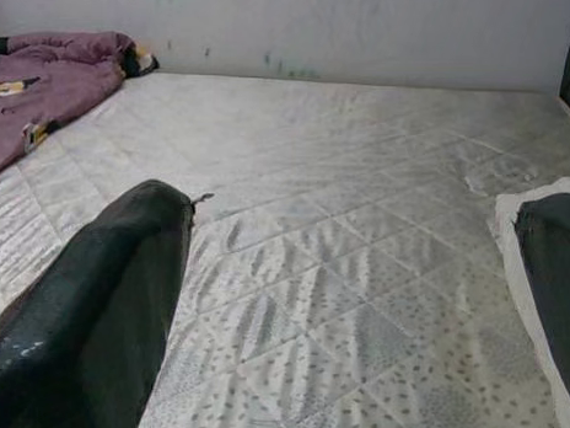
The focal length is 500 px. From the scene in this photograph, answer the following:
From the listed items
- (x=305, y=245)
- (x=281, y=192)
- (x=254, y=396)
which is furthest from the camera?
(x=281, y=192)

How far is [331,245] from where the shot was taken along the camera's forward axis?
2.567 feet

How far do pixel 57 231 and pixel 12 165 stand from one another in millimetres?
305

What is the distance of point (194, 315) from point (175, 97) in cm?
85.9

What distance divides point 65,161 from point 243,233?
471 millimetres

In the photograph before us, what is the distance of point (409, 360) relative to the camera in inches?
23.09

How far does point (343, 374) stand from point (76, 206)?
0.571 meters

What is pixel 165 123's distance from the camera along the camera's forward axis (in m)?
1.210

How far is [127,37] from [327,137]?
0.733 metres

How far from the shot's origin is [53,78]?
4.620 feet

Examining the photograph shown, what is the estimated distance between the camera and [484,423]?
0.514 meters

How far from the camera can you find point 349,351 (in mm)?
602

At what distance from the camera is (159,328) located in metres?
0.088

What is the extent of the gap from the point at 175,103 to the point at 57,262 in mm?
1314

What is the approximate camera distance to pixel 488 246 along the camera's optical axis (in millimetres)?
773

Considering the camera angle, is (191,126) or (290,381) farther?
(191,126)

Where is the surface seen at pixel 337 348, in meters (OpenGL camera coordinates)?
(0.063, -0.161, -0.606)

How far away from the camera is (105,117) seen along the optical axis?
1.255 meters

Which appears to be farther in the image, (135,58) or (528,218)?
(135,58)

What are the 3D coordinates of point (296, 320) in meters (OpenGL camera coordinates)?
(0.016, -0.135, -0.648)

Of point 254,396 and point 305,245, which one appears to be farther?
point 305,245

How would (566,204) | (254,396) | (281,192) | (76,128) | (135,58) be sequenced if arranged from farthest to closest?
1. (135,58)
2. (76,128)
3. (281,192)
4. (254,396)
5. (566,204)

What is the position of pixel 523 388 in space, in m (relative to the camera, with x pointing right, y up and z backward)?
(0.266, -0.193, -0.550)
